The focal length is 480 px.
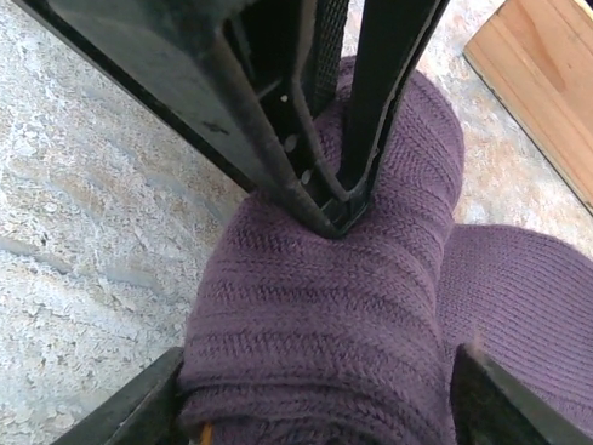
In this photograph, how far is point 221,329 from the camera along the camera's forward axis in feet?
0.29

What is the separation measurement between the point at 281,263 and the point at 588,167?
0.512ft

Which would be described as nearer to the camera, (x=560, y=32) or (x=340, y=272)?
(x=340, y=272)

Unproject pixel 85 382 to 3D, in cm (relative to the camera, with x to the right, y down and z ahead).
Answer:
(-4.4, 3.3, 10.2)

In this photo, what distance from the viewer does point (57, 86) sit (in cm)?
12.8

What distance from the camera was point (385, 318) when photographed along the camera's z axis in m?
0.09

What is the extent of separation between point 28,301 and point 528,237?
0.473 feet

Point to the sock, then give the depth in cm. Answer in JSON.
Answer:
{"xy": [323, 295], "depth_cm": 9.2}

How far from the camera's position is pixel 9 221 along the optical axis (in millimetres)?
109

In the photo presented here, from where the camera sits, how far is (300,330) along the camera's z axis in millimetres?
87

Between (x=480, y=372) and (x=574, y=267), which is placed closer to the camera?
(x=480, y=372)

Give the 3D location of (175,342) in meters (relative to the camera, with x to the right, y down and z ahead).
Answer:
(-0.028, 0.028, 0.112)

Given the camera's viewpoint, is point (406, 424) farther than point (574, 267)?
No

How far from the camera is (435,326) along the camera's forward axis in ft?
0.33

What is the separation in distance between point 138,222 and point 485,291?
0.331ft

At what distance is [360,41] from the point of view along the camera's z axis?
0.278 feet

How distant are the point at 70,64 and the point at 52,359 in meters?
0.08

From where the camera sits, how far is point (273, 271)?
3.74 inches
